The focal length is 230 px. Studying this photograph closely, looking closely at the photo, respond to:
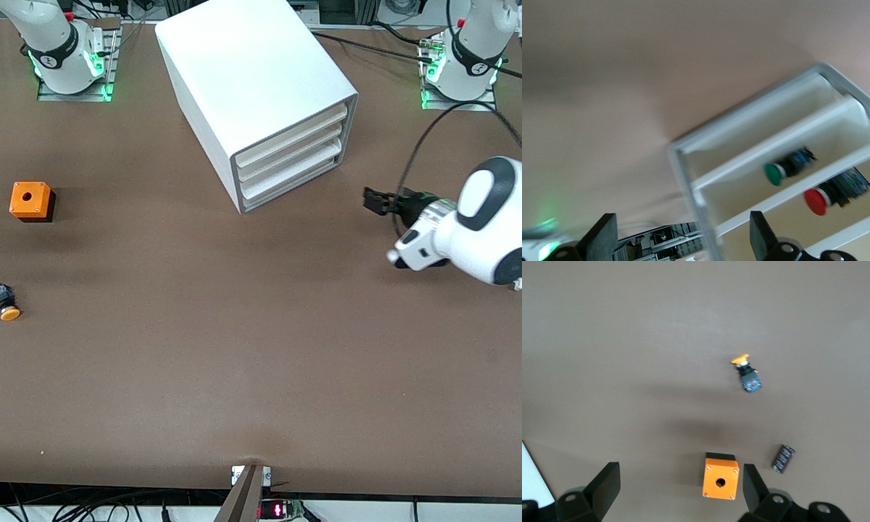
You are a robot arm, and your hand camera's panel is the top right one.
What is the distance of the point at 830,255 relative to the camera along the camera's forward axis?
9.5 cm

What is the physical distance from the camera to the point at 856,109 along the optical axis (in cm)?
28.6

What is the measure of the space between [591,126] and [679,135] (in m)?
0.13

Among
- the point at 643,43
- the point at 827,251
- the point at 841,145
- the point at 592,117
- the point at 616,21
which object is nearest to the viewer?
the point at 827,251

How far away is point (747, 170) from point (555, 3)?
0.954 ft

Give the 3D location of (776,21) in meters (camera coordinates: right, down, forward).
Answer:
(0.095, -0.129, 0.265)

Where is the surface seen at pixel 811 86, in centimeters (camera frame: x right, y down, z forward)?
(17.0, -6.6, 33.1)

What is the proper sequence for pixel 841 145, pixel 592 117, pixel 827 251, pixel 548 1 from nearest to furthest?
pixel 827 251, pixel 548 1, pixel 592 117, pixel 841 145

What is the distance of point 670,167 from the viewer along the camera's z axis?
1.433 ft

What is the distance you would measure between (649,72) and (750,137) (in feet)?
0.59

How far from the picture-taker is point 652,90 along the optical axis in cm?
27.9

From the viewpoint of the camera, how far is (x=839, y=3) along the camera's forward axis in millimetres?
277

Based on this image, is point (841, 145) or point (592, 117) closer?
point (592, 117)

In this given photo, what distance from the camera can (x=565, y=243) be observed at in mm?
526

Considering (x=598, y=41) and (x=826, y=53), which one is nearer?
(x=598, y=41)

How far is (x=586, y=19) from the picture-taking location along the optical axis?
0.20m

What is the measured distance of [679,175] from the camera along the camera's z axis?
33.9 cm

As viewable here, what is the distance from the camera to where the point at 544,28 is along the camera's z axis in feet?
0.62

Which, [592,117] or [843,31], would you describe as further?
[843,31]

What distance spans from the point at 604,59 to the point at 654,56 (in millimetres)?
51

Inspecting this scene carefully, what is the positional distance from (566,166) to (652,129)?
13.6 cm

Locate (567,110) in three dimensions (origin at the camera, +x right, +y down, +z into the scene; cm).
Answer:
(-14.6, -2.3, 25.8)

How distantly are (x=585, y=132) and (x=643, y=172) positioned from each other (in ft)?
0.50
